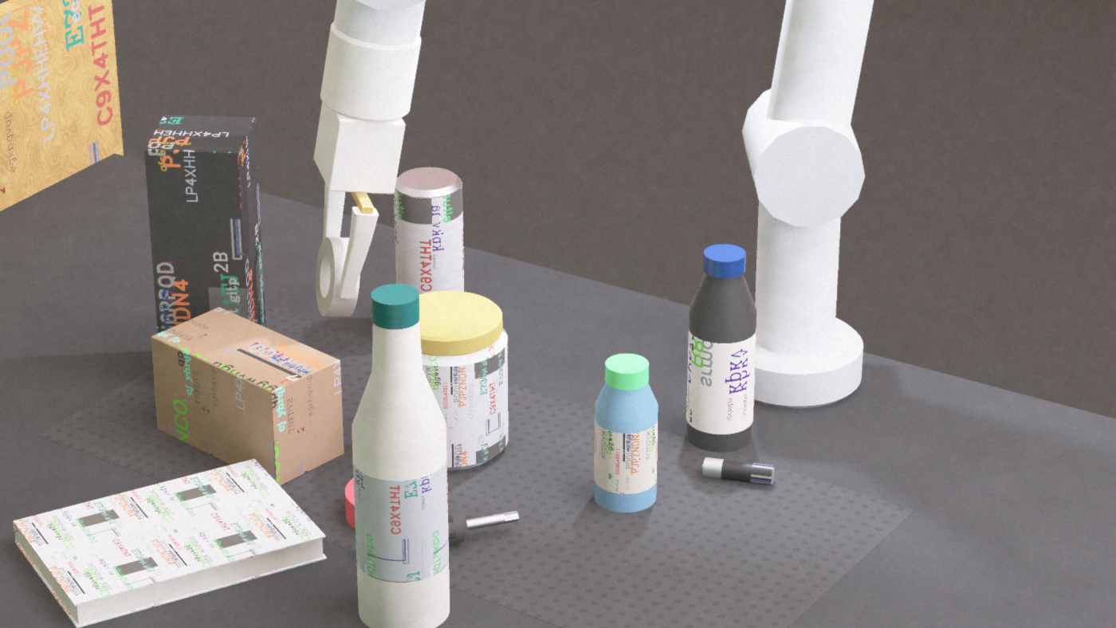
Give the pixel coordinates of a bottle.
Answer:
(721, 355)

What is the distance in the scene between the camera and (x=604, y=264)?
12.786 ft

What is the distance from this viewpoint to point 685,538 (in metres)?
1.852

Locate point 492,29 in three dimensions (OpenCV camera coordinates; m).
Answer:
(-0.117, -0.506, 4.779)

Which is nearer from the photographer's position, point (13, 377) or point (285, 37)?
point (13, 377)

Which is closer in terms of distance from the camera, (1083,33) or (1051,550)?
(1051,550)

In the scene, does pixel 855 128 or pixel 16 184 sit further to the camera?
pixel 855 128

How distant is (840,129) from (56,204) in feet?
2.528

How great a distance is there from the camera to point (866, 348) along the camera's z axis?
365.8 cm

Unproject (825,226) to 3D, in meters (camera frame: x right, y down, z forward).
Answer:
(0.197, -0.064, 1.981)

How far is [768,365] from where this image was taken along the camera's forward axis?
201.1 cm

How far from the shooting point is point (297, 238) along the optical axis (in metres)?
2.295

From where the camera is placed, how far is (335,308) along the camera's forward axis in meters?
1.993

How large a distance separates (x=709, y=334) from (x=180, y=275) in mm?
400

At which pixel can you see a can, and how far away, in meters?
(429,229), 2.064 meters

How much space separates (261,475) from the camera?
189.3 cm

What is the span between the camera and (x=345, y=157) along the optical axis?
6.354 ft

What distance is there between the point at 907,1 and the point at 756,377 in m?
2.996

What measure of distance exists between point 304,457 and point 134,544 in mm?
165
